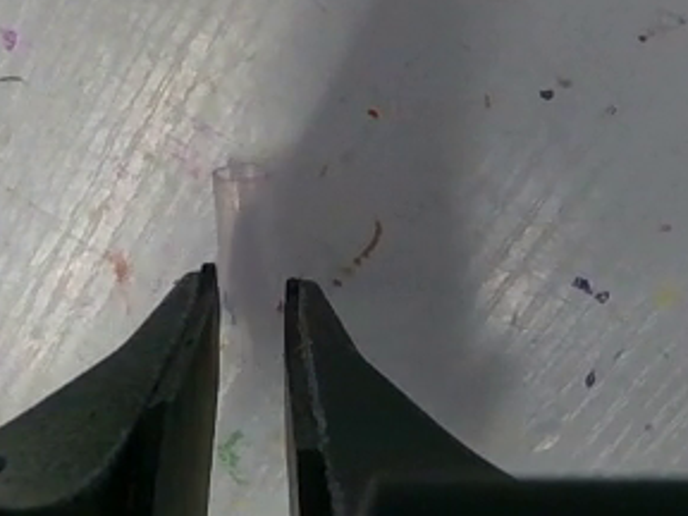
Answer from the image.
* **the spot at [459, 199] depth (from camera) (cm):** 15
* **real distance the spot at [34, 416] to the spot at [283, 201] (cm):** 7
* **lens-to-spot at [627, 266] distance (cm):** 15
* **the spot at [240, 433] depth value (cm):** 17
* **estimated 3D distance, the spot at [56, 378] to the spot at [627, 266] (cm):** 10
* **proximity winner the spot at [56, 378] vs the spot at [34, 416]:** spot at [34, 416]
